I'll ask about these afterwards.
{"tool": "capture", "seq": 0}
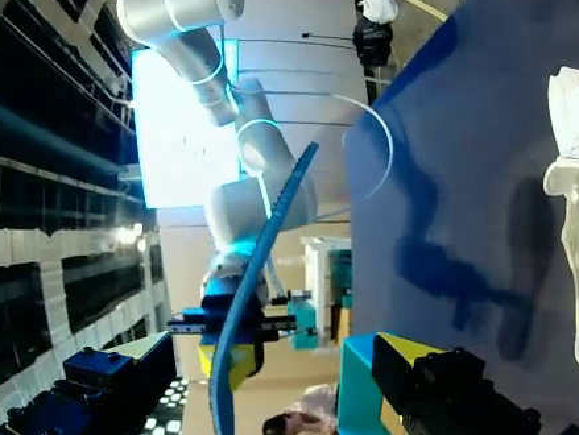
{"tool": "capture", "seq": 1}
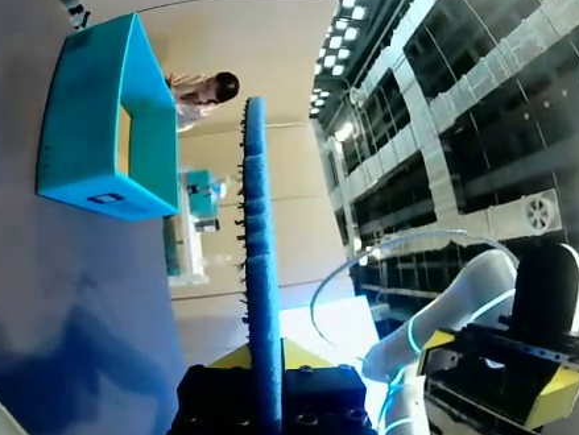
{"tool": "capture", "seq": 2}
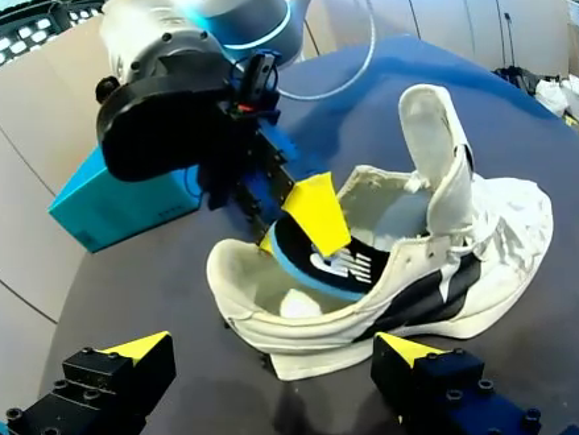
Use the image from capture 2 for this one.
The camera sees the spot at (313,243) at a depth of sixteen centimetres.
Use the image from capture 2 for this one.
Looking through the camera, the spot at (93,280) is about forty-two centimetres away.
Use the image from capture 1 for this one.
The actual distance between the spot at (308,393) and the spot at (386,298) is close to six hundred seventy-one centimetres.
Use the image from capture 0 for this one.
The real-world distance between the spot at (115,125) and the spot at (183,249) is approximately four hundred forty-seven centimetres.
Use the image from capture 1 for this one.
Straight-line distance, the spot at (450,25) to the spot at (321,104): four hundred sixteen centimetres.
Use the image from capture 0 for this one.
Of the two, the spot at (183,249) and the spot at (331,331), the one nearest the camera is the spot at (331,331).
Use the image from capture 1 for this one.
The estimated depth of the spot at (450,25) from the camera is three hundred thirty-four centimetres.
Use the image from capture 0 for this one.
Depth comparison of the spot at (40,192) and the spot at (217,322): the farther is the spot at (40,192).
